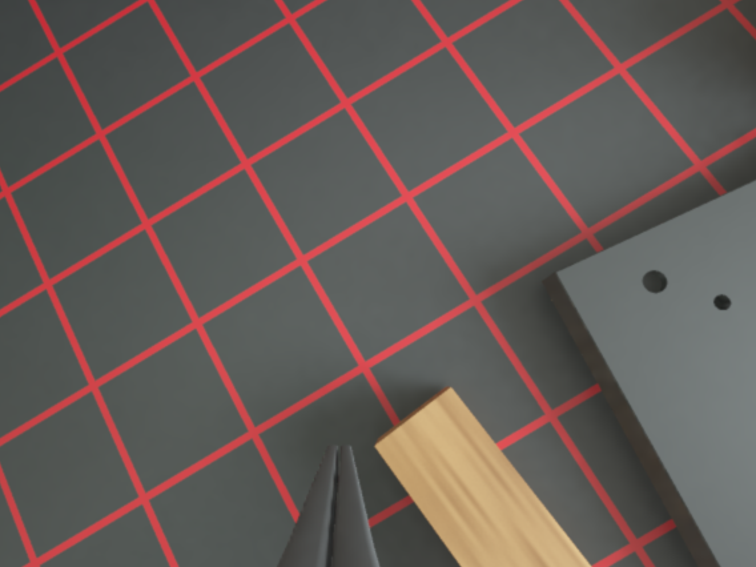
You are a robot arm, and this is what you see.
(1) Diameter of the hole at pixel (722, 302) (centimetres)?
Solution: 0.5 centimetres
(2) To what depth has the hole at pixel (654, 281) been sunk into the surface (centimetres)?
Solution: 0.4 centimetres
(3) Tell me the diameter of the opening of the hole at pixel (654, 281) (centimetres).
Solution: 0.8 centimetres
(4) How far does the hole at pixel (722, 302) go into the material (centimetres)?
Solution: 0.5 centimetres
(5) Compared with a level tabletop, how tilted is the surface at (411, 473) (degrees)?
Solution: 0°
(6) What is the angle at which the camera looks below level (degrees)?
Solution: 78°
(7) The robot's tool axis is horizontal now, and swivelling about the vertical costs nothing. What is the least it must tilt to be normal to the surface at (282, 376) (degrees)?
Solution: 90°
